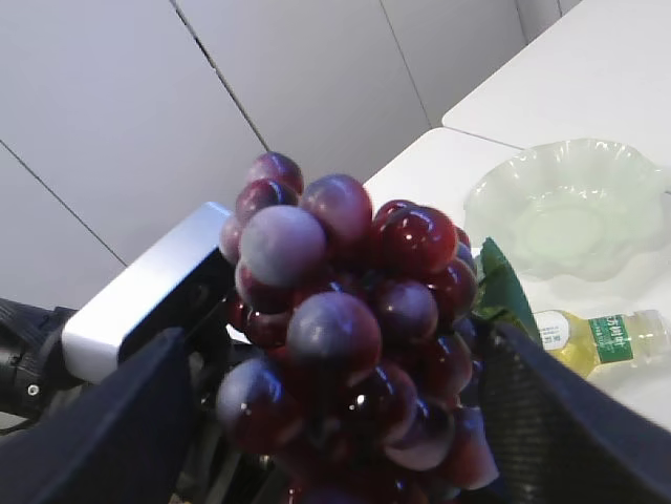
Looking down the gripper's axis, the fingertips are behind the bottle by 28 cm.
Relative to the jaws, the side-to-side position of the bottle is 25 cm right.
